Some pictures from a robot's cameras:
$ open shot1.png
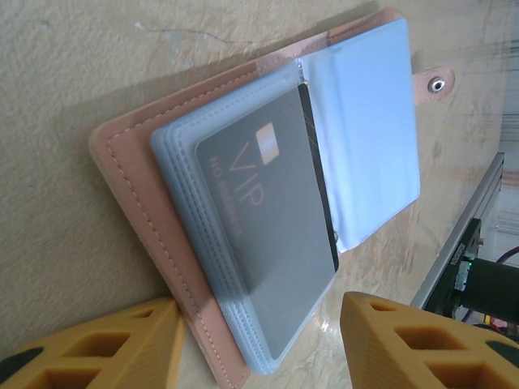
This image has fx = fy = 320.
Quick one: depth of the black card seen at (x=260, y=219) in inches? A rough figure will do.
4 inches.
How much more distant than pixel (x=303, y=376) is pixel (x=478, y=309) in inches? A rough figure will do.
8 inches.
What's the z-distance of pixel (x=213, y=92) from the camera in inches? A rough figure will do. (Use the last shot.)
4 inches.
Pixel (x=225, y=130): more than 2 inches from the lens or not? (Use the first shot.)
Yes.
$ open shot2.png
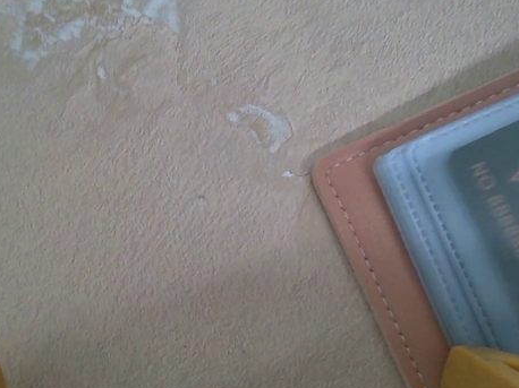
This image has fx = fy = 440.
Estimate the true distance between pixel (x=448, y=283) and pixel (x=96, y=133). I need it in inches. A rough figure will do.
3 inches.
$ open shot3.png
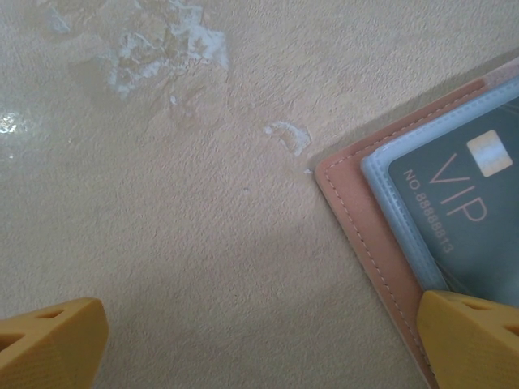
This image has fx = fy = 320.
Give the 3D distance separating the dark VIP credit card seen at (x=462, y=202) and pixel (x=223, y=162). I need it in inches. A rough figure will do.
3 inches.
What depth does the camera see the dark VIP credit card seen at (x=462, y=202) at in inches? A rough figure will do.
3 inches.
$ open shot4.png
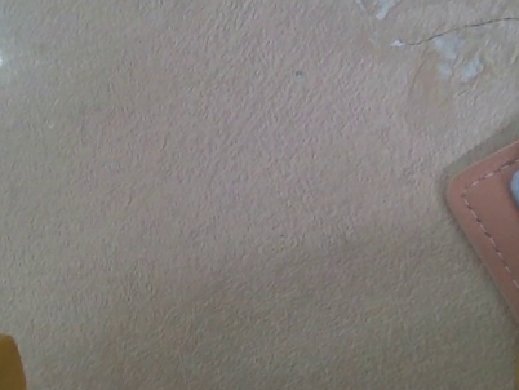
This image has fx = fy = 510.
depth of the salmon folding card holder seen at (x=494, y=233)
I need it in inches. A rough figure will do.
4 inches.
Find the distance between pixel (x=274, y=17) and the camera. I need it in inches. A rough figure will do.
4 inches.
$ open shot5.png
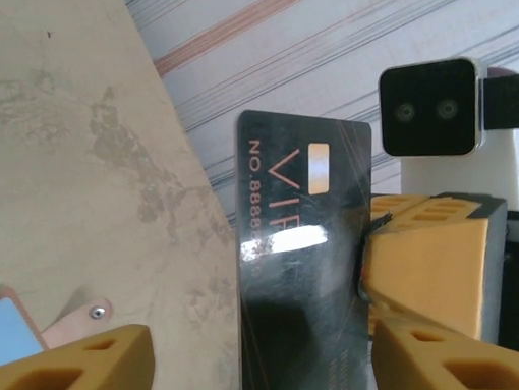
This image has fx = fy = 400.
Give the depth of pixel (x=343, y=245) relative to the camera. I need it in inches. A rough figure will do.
4 inches.
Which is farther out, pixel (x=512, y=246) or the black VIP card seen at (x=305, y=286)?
Pixel (x=512, y=246).
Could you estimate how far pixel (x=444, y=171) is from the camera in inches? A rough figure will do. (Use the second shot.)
4 inches.
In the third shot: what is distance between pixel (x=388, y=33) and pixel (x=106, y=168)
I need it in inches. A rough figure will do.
4 inches.
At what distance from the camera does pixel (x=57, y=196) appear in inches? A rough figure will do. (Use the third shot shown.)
4 inches.
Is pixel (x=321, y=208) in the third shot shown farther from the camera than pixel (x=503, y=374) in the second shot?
Yes.
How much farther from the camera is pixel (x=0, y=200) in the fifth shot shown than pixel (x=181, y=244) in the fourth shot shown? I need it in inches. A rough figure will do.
7 inches.
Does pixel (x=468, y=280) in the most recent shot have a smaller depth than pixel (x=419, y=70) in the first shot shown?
Yes.
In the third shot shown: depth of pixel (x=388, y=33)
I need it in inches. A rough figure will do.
4 inches.
